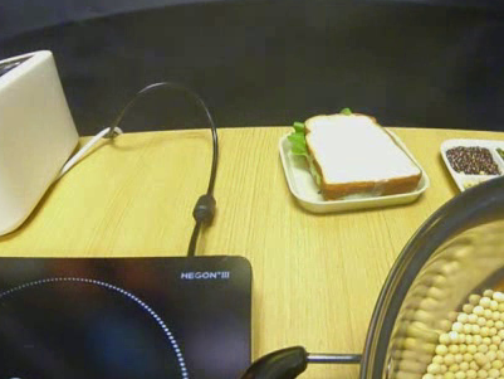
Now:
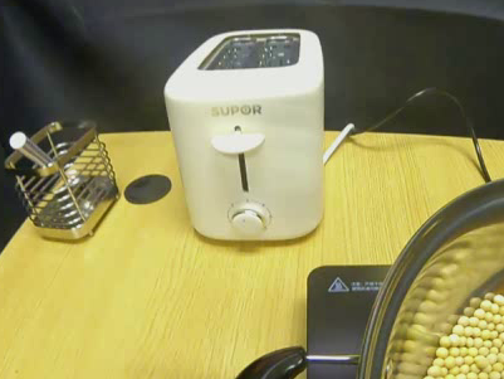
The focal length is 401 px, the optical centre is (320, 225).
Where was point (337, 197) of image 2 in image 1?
[57, 197]
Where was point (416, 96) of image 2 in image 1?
[192, 90]
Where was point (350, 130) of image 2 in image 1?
[106, 133]
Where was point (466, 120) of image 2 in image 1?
[253, 109]
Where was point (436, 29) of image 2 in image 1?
[202, 20]
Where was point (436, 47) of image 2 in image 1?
[206, 38]
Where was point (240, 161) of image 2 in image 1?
out of view
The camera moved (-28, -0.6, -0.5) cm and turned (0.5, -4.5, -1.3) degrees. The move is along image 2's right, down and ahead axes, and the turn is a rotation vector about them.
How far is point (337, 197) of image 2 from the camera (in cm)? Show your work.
Match in image 1: (57, 197)
Lens distortion: too large to triangulate
Estimated depth ≈ 40.6 cm
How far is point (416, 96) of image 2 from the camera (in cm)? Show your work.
Match in image 1: (192, 90)
Lens distortion: too large to triangulate
Estimated depth ≈ 55.2 cm
